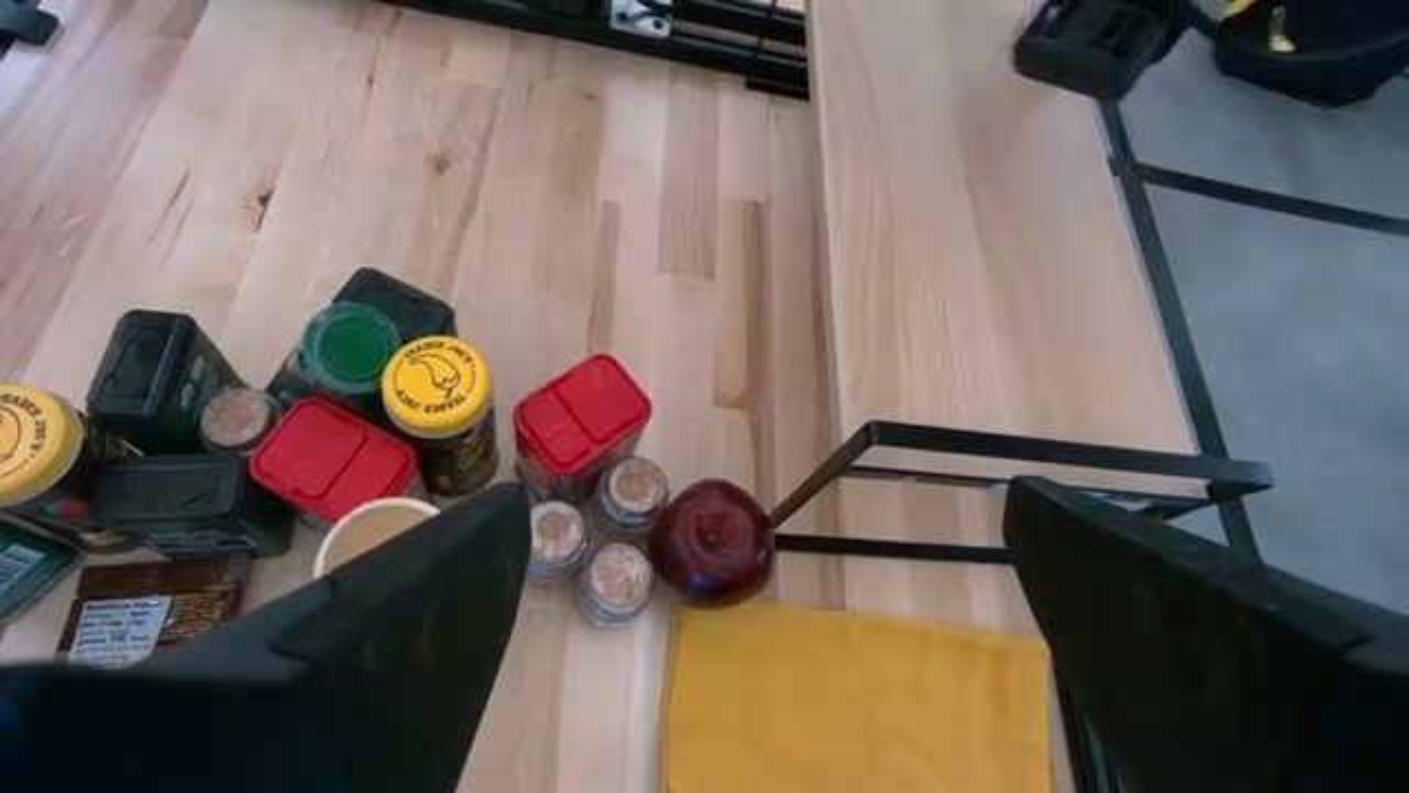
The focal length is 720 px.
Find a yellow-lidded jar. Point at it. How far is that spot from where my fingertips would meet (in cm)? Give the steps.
Where the fingertips would meet: pixel (771, 515), depth: about 10.9 cm
Yellow-lidded jar: pixel (437, 384), depth: about 33.3 cm
Ahead = object depth - fingertip depth = 33.3 - 10.9 = 22.4 cm
Right of the fingertips: about -13.4 cm
Down from the fingertips: about -2.3 cm
Distance = sqrt(ahead^2 + right^2 + down^2) = sqrt(22.4^2 + (-13.4)^2 + (-2.3)^2) = 26.2 cm
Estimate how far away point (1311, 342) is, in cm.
180.9
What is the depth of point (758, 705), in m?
0.401
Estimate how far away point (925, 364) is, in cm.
35.5
